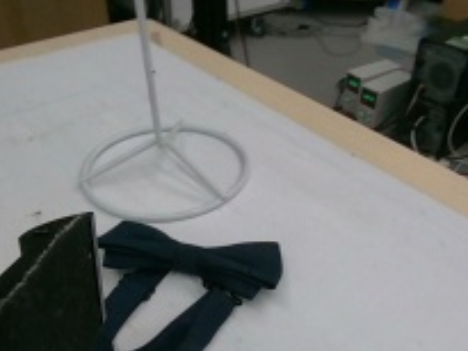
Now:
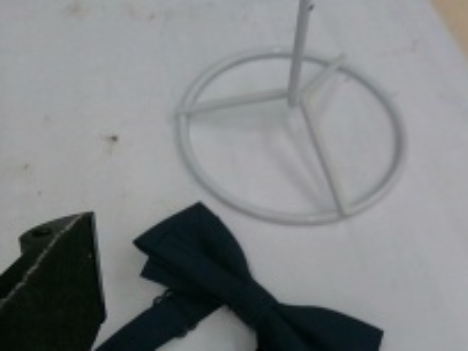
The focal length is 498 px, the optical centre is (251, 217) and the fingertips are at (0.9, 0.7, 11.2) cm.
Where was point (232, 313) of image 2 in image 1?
[178, 273]
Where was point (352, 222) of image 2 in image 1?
[231, 202]
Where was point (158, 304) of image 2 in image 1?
[123, 282]
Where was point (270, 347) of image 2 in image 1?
[212, 275]
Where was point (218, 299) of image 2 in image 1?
[166, 262]
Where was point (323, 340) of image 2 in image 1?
[243, 258]
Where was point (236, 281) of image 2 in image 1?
[174, 246]
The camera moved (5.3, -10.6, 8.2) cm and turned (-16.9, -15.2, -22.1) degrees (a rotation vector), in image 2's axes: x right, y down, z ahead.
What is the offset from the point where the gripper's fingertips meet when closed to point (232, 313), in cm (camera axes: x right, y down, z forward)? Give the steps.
In image 1: (178, 273)
Lens distortion: small
Without the rotation = (178, 273) rotated by (16.9, 15.2, 22.1) degrees = (321, 121)
Shift in y = 121 - 313 = -192 px
Pixels from centre = 121 - 217 = -96 px
Depth = (focal length * move down - pixels from centre * move ahead) / shift = (498 * (-10.6) - (-96) * 8.2) / (-192) = (-5278.8 - (-787.2)) / (-192) = -4491.6 / (-192) = 23.4 cm
Right of the camera = (x - centre x) * depth / focal length = (232 - 251) * 23.4 / 498 = -0.9 cm
Down from the camera = (y - centre y) * depth / focal length = (313 - 217) * 23.4 / 498 = 4.5 cm
From the fingertips = (right, down, depth) - fingertips = (-0.9, 4.5, 23.4) - (0.9, 0.7, 11.2) = (-1.8, 3.8, 12.2) cm
Between the fingers? no
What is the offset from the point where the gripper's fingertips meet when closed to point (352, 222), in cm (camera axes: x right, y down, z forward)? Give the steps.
In image 1: (231, 202)
Lens distortion: small
Without the rotation = (231, 202) rotated by (16.9, 15.2, 22.1) degrees = (403, 69)
Shift in y = 69 - 222 = -153 px
Pixels from centre = 69 - 217 = -148 px
Depth = (focal length * move down - pixels from centre * move ahead) / shift = (498 * (-10.6) - (-148) * 8.2) / (-153) = (-5278.8 - (-1213.6)) / (-153) = -4065.2 / (-153) = 26.6 cm
Right of the camera = (x - centre x) * depth / focal length = (352 - 251) * 26.6 / 498 = 5.4 cm
Down from the camera = (y - centre y) * depth / focal length = (222 - 217) * 26.6 / 498 = 0.3 cm
From the fingertips = (right, down, depth) - fingertips = (5.4, 0.3, 26.6) - (0.9, 0.7, 11.2) = (4.5, -0.4, 15.4) cm
Between the fingers? no
